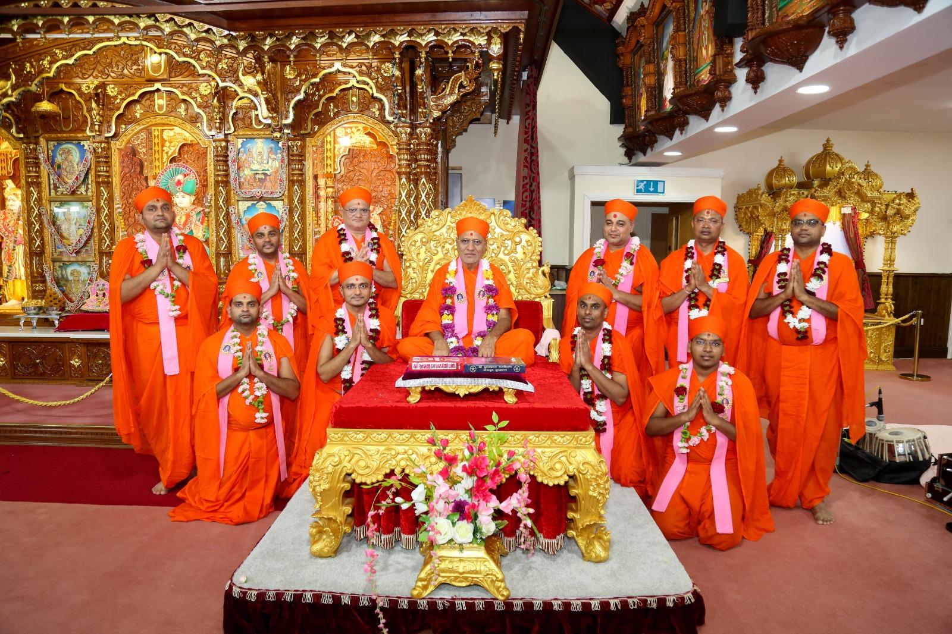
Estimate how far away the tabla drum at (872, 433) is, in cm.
513.7
